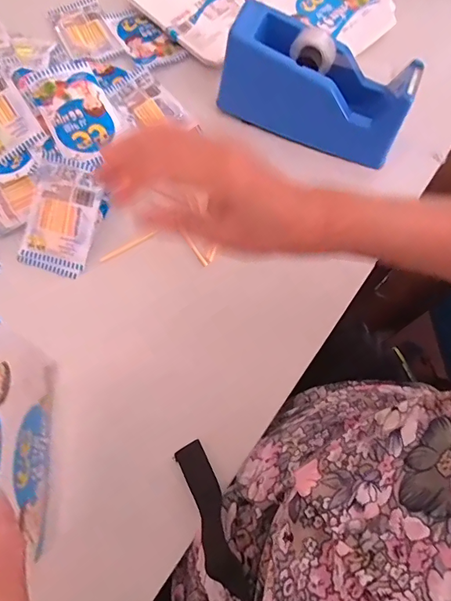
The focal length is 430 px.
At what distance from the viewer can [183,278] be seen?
1.361 ft

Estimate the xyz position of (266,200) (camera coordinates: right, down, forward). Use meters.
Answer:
(0.026, -0.062, 0.264)

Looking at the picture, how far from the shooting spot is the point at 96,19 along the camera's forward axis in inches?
21.54

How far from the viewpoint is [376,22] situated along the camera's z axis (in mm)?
558

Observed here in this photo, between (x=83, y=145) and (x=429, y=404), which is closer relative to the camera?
(x=429, y=404)

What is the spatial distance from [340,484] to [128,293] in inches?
9.77

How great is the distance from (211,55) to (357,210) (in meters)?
0.348

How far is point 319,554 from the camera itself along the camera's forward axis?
24.2cm

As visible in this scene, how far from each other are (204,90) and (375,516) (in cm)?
47.6

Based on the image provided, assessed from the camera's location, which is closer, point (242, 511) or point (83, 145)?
point (242, 511)

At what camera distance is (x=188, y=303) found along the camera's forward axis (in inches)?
16.36

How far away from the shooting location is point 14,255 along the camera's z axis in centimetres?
43.8

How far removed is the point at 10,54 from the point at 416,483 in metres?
0.591

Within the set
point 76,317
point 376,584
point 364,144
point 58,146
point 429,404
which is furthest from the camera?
point 364,144

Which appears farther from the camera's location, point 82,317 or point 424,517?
point 82,317

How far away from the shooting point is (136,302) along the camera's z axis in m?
0.406

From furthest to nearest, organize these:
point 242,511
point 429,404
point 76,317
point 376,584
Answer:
point 76,317
point 242,511
point 429,404
point 376,584

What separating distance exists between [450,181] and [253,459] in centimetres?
105.6

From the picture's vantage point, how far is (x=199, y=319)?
41.6cm

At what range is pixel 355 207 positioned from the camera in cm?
28.9

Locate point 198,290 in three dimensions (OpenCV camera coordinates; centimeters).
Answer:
(-2.5, -0.9, 41.6)

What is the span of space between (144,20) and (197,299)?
1.242 feet

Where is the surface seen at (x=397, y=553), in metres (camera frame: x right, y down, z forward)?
(0.088, 0.130, 0.210)
